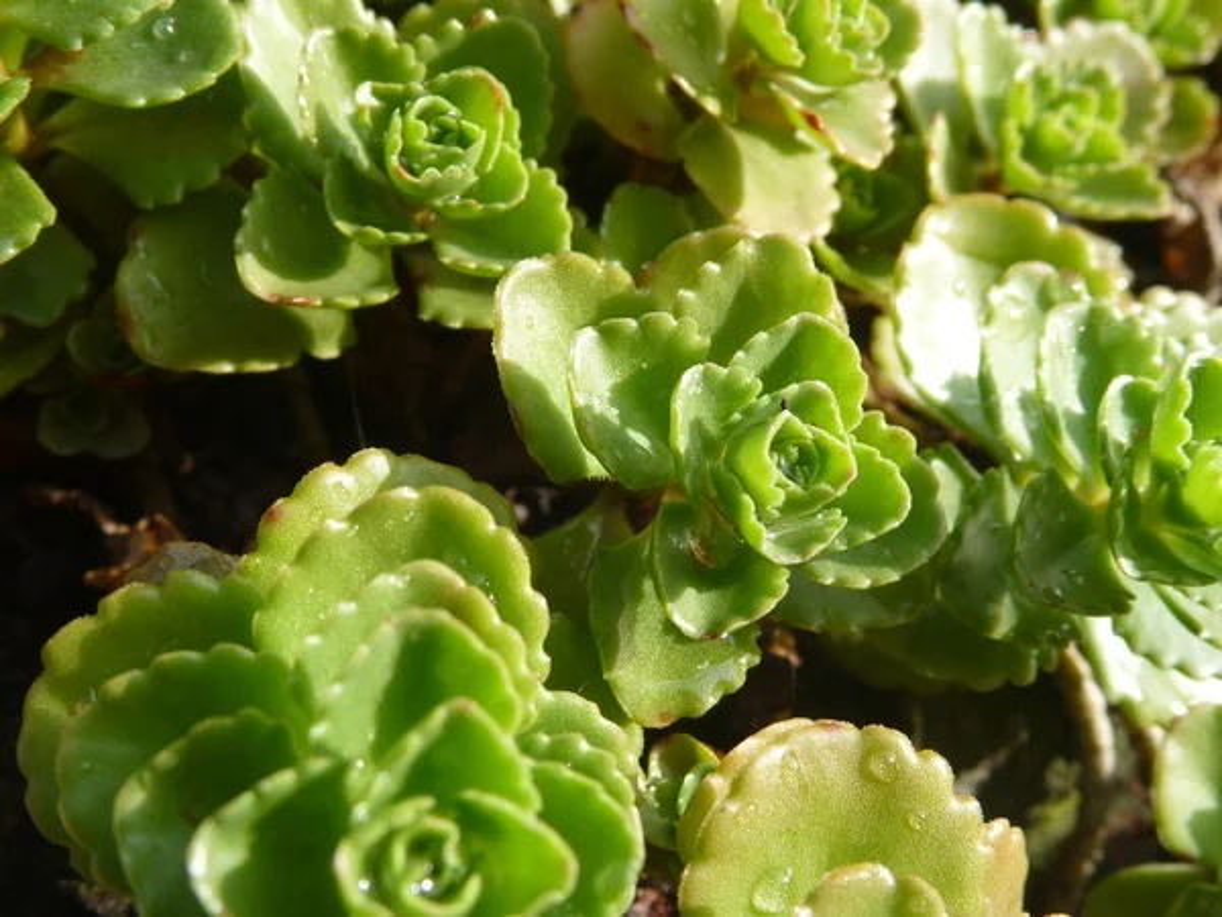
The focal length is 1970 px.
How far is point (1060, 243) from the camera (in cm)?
17.3
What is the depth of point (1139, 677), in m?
0.16
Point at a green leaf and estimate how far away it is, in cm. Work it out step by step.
Pixel: (387, 553)
Edge pixels: (263, 559), (524, 555)
Apparent span = sqrt((524 - 263)**2 + (559 - 555)**2) = 261 px
Actual span ~ 1.7 cm
Depth = focal length * actual span / apparent span = 1970 * 1.7 / 261 = 12.8 cm
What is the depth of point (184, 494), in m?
0.18
